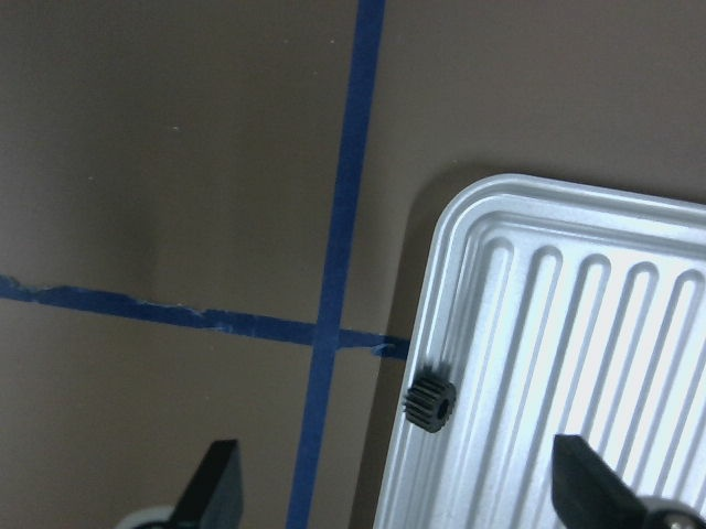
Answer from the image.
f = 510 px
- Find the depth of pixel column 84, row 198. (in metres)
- The distance from the camera to pixel column 84, row 198 is 0.209 metres.
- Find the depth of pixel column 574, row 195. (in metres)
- The distance from the camera to pixel column 574, row 195 is 0.199 metres.
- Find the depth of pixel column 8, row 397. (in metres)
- The distance from the camera to pixel column 8, row 397 is 0.226 metres.
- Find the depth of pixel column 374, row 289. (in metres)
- The distance from the camera to pixel column 374, row 289 is 0.214 metres.
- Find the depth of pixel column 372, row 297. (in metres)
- The distance from the camera to pixel column 372, row 297 is 0.215 metres.
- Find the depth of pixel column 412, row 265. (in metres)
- The distance from the camera to pixel column 412, row 265 is 0.212 metres.
